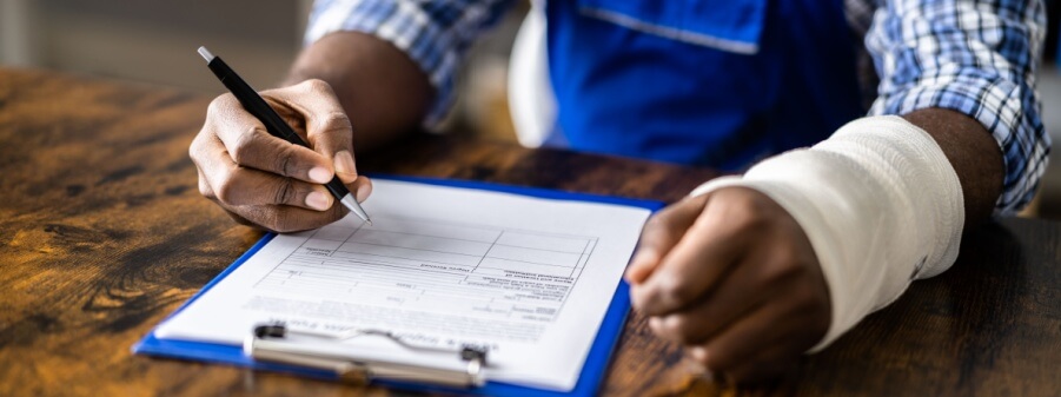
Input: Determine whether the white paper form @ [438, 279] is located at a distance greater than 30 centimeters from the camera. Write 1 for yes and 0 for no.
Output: 1
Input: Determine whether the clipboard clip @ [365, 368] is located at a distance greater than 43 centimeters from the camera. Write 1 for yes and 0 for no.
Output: 1
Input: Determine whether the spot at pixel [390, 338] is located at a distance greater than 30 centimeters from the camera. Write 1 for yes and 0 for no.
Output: 1
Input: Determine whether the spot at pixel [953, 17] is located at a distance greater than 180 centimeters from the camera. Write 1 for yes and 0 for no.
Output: 0
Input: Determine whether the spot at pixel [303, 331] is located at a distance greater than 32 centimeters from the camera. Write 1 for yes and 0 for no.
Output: 1
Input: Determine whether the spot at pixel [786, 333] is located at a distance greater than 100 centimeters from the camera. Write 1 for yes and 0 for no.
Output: 0
